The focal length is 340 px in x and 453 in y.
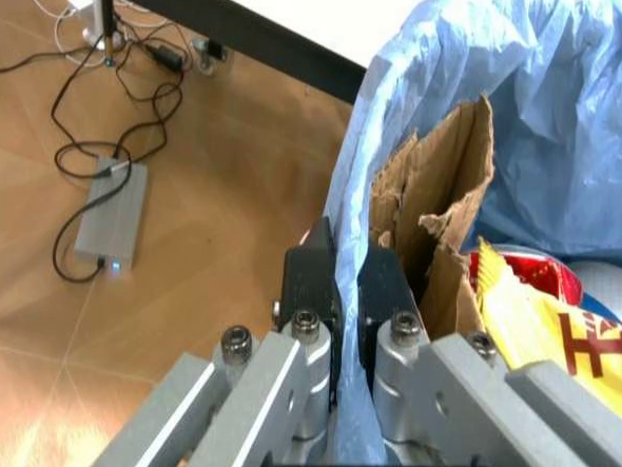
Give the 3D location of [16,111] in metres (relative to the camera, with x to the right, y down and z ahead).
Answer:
(-0.888, -0.276, 1.012)

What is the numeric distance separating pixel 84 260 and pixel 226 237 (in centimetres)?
38.7

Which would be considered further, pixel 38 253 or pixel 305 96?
pixel 305 96

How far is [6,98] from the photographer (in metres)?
1.019

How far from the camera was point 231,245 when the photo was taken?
1.086m

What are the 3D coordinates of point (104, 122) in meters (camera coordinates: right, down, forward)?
(-0.676, -0.272, 1.106)

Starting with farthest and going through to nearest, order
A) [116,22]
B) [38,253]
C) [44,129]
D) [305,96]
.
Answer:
1. [305,96]
2. [116,22]
3. [44,129]
4. [38,253]

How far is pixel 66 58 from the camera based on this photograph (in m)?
1.159

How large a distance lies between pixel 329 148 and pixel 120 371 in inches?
38.97

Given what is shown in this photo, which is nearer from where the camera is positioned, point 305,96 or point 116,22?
point 116,22

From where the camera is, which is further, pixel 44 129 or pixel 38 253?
pixel 44 129

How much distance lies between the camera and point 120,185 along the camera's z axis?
98.5 centimetres

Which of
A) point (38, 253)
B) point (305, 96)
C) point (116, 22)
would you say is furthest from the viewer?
point (305, 96)

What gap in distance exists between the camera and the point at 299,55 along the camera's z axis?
30.9cm

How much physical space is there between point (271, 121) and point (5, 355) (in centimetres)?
99.8

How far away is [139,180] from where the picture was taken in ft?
3.350

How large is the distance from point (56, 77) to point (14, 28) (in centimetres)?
20.5

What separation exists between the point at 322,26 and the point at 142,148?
0.992 meters

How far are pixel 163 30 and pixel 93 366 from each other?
1.031 metres

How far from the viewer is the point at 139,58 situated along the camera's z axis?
1.277 m

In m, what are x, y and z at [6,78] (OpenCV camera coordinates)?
(-0.945, -0.361, 1.046)

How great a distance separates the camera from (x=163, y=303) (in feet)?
3.066

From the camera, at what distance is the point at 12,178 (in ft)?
3.029
